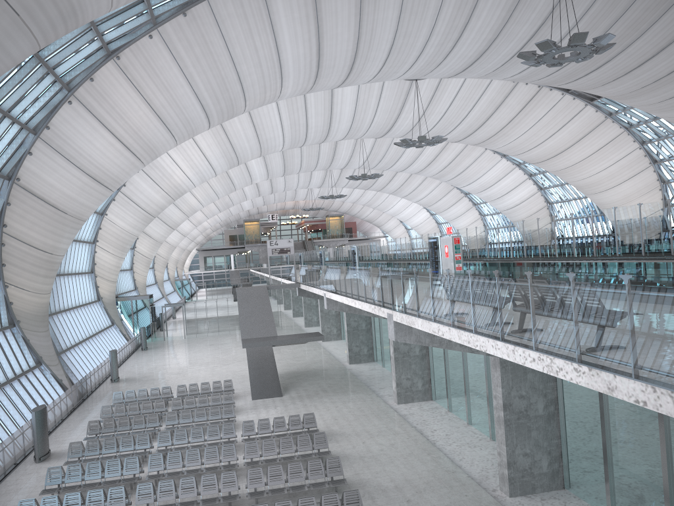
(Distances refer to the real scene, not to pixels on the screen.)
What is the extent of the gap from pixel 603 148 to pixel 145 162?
3928cm

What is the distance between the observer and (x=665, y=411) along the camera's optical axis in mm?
5507

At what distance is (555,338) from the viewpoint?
7.27 meters

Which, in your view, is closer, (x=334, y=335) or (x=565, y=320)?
(x=565, y=320)

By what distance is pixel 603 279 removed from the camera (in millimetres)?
6243

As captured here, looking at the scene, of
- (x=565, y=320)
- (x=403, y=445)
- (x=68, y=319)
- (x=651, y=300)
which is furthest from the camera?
(x=68, y=319)

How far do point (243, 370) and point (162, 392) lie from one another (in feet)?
26.0

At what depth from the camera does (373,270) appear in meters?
16.1

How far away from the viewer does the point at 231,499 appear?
14.9 m

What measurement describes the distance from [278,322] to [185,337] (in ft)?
27.4

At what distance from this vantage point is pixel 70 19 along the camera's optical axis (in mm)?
14076

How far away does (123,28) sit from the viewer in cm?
2249

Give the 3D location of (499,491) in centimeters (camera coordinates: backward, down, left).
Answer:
(-1542, 630, -430)

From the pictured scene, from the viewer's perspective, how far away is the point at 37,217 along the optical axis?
2681 centimetres

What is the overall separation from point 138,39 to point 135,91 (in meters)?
2.70

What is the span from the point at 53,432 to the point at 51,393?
4.38m

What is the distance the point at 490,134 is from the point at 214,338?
30202 mm

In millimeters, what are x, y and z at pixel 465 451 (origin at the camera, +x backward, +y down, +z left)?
(-18612, 6328, -4082)

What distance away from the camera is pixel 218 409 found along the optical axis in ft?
74.8

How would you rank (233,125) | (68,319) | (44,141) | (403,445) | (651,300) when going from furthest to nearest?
(233,125) → (68,319) → (44,141) → (403,445) → (651,300)

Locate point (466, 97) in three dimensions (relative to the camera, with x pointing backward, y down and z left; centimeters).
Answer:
(-4689, -1245, -1044)

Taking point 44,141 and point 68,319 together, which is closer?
point 44,141
